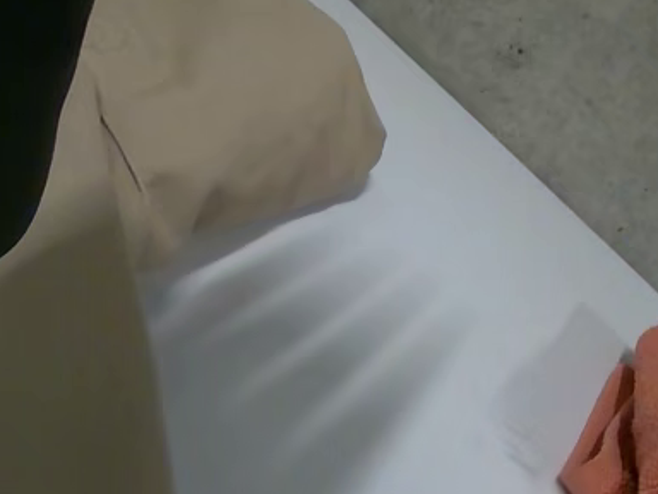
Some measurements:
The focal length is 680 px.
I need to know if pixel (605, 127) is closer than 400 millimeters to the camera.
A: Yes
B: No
B
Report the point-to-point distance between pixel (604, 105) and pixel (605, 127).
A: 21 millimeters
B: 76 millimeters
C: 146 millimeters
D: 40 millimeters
A
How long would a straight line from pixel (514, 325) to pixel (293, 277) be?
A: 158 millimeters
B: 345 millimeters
A
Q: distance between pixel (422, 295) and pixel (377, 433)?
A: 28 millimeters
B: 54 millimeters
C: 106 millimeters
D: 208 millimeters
C
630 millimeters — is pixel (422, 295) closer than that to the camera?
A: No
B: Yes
B
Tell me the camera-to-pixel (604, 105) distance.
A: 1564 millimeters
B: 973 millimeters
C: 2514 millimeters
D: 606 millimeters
D
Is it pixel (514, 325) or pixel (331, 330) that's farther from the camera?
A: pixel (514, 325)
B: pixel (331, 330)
A
